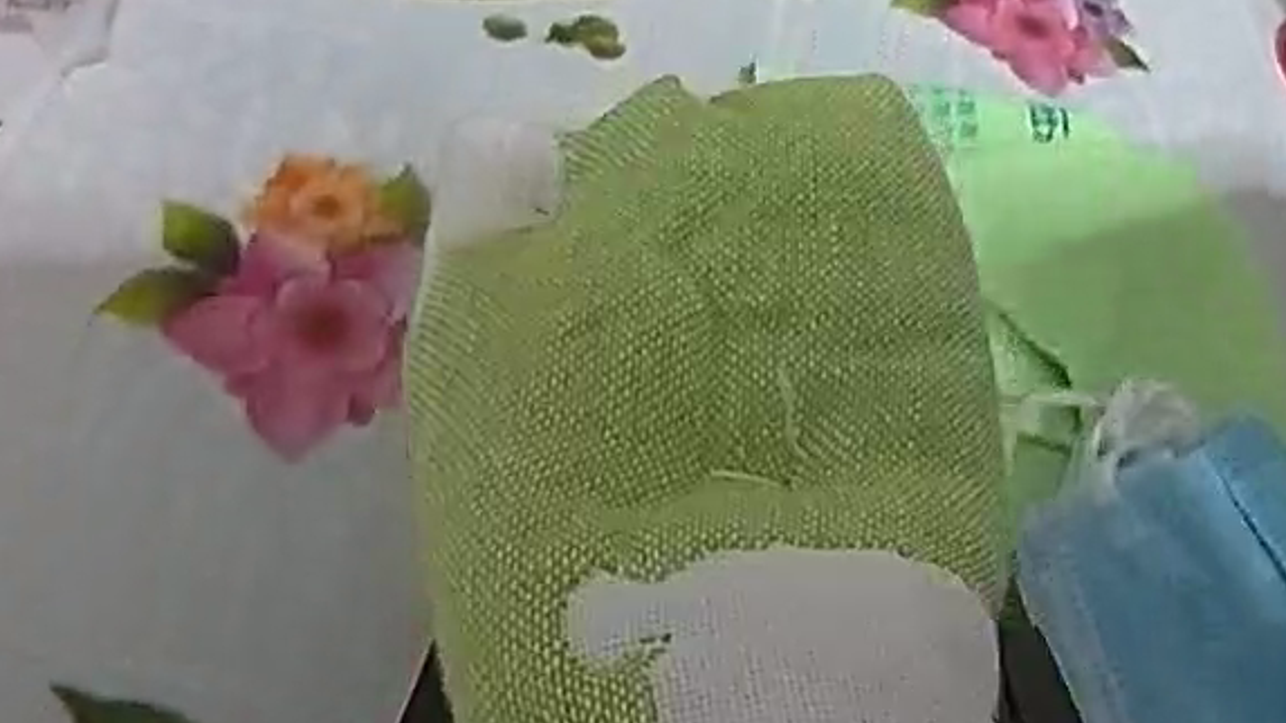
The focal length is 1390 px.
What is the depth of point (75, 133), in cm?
20.2
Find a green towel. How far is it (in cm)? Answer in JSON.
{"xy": [699, 403], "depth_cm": 11.3}
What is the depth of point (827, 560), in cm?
10.3
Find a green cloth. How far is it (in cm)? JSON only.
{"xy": [1123, 272], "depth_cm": 23.0}
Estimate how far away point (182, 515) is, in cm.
16.6
